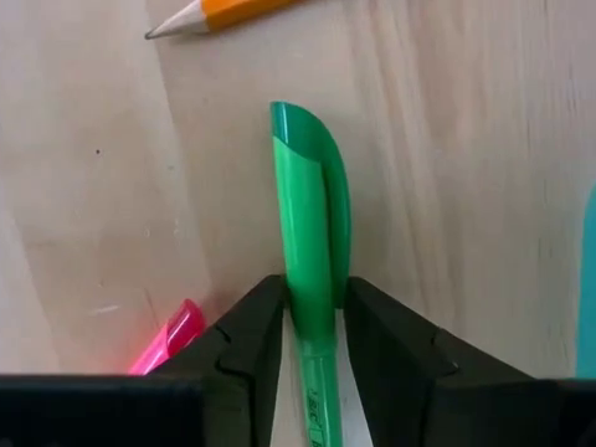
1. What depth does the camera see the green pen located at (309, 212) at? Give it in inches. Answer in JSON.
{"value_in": 3.6}
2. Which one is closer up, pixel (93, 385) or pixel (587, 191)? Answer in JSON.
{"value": "pixel (93, 385)"}
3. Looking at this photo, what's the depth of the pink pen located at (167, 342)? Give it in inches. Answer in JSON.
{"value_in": 3.8}
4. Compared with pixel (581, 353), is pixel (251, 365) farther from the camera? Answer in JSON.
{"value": false}
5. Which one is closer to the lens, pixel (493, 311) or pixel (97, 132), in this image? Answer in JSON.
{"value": "pixel (97, 132)"}
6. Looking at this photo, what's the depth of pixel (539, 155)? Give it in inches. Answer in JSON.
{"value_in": 4.3}
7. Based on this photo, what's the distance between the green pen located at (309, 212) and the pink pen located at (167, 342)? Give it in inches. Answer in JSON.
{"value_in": 1.8}
